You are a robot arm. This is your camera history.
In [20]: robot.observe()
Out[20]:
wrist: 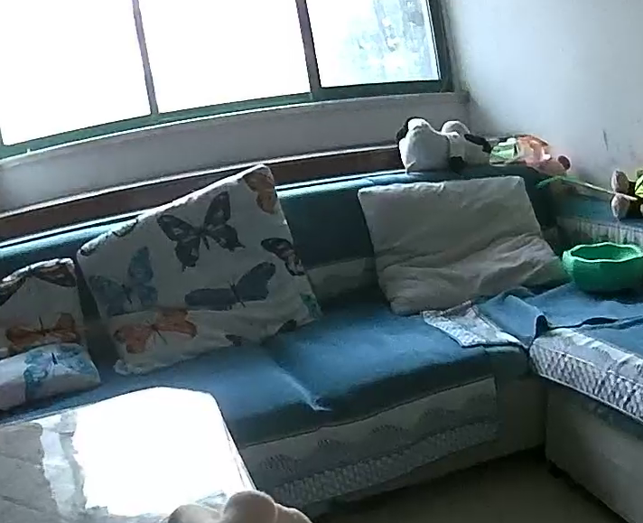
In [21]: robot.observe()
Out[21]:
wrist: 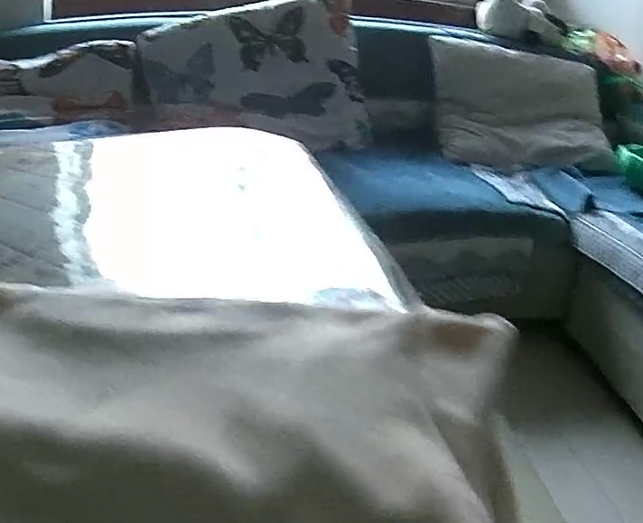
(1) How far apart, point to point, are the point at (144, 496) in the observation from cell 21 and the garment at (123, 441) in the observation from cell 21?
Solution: 0.02 m
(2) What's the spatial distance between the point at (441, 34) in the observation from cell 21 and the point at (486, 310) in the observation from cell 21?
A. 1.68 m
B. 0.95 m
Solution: B
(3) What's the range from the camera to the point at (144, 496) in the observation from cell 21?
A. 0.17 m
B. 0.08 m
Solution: A
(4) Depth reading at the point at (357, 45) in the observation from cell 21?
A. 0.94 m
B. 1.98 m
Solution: B
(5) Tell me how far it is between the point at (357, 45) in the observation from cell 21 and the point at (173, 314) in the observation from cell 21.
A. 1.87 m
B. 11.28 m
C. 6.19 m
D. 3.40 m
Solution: A
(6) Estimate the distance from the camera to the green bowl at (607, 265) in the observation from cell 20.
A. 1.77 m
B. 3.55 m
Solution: A
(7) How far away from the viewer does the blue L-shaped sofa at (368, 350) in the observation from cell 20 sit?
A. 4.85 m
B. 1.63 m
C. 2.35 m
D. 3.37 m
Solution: B
